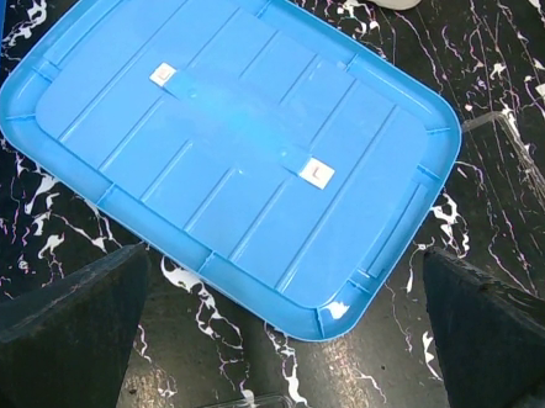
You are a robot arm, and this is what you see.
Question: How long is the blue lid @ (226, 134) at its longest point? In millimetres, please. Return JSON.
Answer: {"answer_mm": 342}

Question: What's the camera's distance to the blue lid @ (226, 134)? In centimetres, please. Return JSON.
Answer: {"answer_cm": 39.3}

